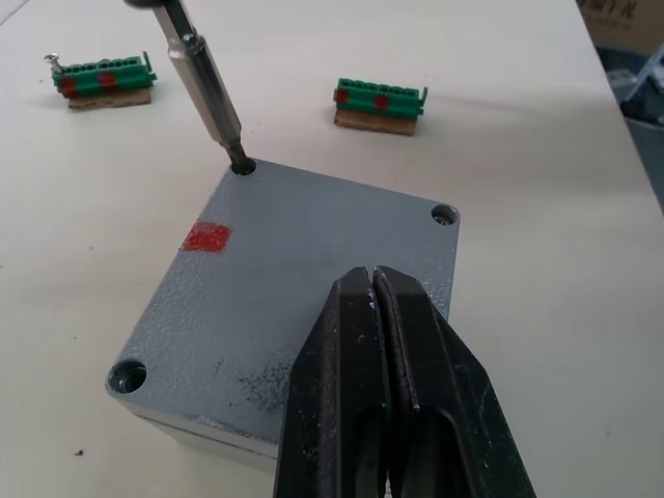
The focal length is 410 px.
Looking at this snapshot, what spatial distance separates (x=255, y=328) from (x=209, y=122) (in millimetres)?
57

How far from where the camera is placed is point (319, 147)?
21.4 cm

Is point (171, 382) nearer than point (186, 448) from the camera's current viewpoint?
Yes

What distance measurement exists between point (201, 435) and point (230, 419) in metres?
0.021

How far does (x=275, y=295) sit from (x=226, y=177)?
0.138 ft

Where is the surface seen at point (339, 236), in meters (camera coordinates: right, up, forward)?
(0.002, 0.003, 0.113)

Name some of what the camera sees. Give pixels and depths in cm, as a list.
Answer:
- lid (310,250): 11.0 cm

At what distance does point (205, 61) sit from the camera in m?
0.095

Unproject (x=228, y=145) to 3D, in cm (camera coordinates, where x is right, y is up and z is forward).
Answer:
(-3.0, 2.9, 11.7)

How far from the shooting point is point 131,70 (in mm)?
214

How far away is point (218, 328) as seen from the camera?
96 mm

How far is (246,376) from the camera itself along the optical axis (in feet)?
0.296

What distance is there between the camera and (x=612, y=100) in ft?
0.853

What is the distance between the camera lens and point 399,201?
0.120 metres

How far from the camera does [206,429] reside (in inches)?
3.47

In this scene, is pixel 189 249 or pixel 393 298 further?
pixel 189 249

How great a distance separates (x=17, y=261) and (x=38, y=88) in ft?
0.385

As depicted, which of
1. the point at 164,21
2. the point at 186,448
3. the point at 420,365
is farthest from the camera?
the point at 186,448
